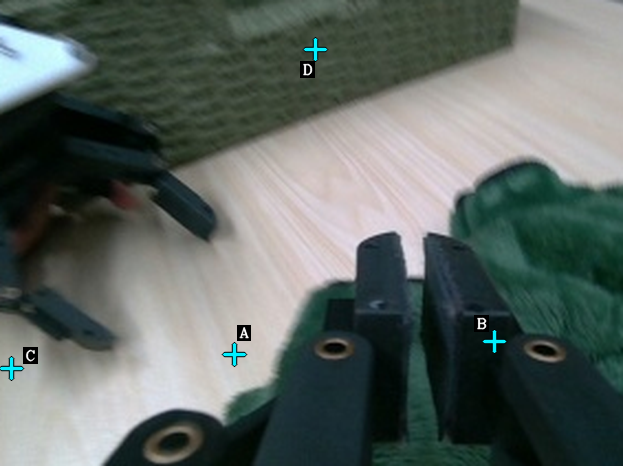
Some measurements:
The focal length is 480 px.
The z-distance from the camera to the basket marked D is 0.34 meters.
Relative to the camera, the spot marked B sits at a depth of 0.07 meters.
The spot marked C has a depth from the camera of 0.25 meters.
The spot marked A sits 0.23 meters from the camera.
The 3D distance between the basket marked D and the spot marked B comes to 0.30 meters.
